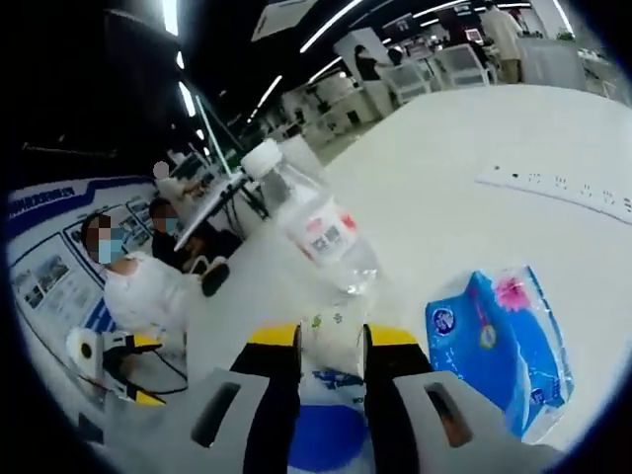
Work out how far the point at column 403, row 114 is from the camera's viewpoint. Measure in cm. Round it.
Around 62 cm.
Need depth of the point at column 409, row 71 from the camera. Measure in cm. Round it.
Depth: 189 cm.
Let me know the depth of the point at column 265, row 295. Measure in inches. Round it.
Roughly 13 in.
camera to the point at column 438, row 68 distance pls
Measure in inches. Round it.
Around 80 in.
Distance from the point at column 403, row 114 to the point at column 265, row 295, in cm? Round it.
Estimated: 70 cm.
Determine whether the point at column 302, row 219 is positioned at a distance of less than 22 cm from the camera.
Yes.
